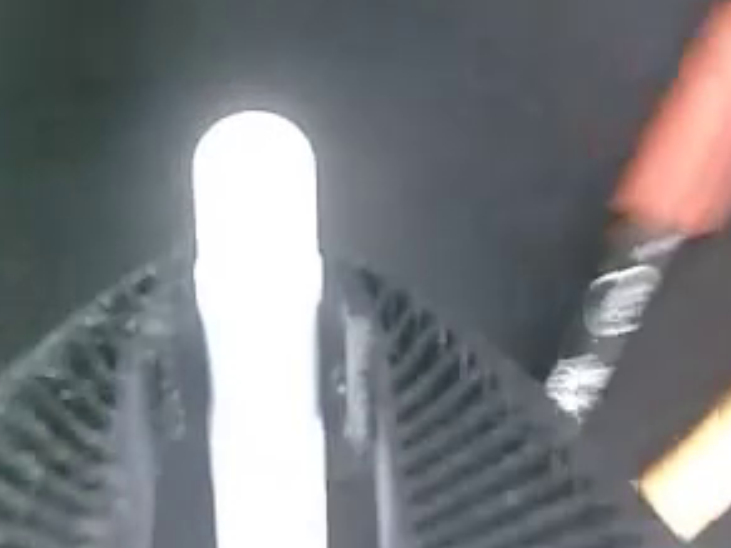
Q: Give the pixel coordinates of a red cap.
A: x=697, y=162
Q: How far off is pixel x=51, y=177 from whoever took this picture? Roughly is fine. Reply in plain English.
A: Pixel x=51, y=177 lies at roughly 7 inches from the camera.
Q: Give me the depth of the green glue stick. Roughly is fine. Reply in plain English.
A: I can't tell, because I don't see any green glue stick.
